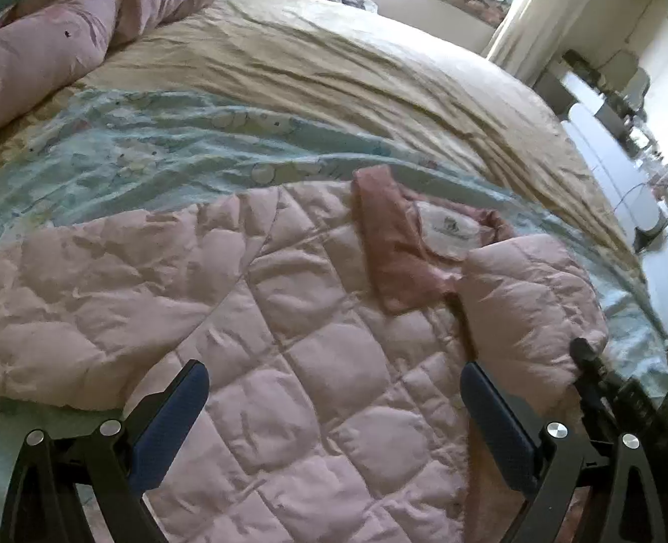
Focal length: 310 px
[request] Quick one: depth of the spot at pixel (408, 231) (millimetres)?
[reply] 301
[request] Does the spot at pixel (267, 41) or the spot at pixel (546, 149) sit farther from the camera?
[reply] spot at pixel (546, 149)
[request] What's the z-distance of the spot at pixel (304, 142) from the camera (millimetres)?
[reply] 393
[request] Check whether the distance from the camera to the spot at pixel (430, 325) exceeds 500 millimeters. Reply YES or NO.
[reply] NO
[request] Would you say the spot at pixel (529, 432) is behind the spot at pixel (463, 173), depth-wise, from the camera's view? Reply YES or NO.
[reply] NO
